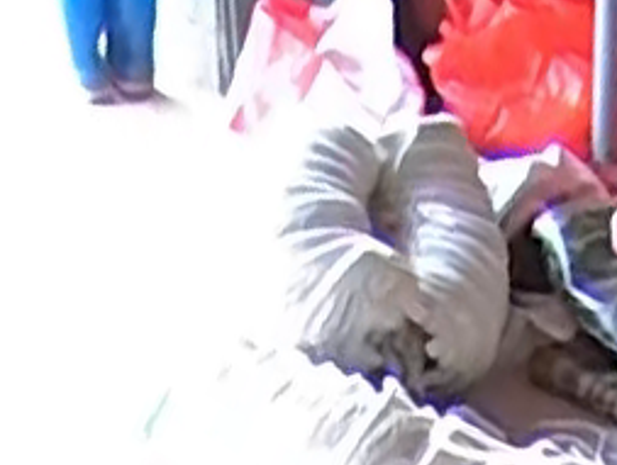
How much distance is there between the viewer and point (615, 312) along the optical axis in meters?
1.340

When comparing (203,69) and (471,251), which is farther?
(203,69)

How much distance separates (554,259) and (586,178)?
4.34 inches

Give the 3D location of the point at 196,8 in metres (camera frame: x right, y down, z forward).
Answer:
(-0.158, -0.316, 2.204)

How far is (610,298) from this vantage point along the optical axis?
1.353m

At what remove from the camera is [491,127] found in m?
1.731

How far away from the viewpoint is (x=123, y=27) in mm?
2285

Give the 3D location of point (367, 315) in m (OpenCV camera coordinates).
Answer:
(0.051, 0.072, 1.348)

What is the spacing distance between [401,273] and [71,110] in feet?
3.502

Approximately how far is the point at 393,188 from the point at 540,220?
14.2 cm

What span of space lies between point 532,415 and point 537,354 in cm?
5.4

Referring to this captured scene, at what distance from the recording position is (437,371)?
4.478ft

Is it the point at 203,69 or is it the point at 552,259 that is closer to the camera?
the point at 552,259

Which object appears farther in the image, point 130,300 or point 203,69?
point 203,69

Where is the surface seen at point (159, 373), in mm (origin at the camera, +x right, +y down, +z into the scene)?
(-130, 124, 1366)

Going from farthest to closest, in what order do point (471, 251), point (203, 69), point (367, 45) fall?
point (203, 69)
point (367, 45)
point (471, 251)

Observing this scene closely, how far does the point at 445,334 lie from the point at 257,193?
0.900 feet

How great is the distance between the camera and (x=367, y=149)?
1477 mm

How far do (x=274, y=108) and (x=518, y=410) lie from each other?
61.7 cm

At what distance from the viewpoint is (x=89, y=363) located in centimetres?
144.6

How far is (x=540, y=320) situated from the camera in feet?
4.723

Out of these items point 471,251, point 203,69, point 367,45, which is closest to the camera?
point 471,251

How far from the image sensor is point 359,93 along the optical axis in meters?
1.748
